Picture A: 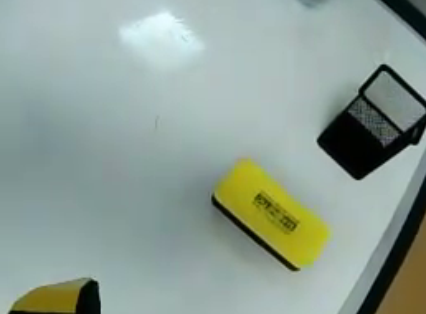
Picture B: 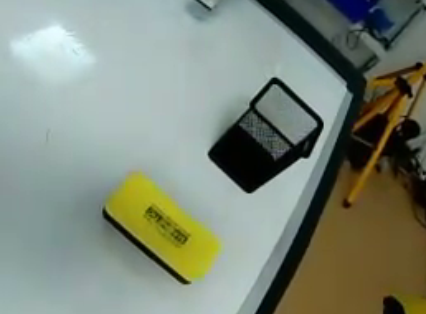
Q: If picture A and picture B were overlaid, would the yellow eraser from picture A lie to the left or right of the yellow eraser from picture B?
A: Right.
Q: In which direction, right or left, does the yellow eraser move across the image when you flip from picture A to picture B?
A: Left.
